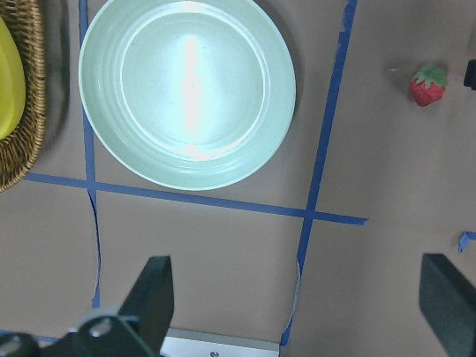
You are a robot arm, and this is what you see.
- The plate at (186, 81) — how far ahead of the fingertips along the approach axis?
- 9.6 in.
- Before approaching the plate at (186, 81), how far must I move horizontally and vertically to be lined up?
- 3.6 in to the left, then 2.6 in up.
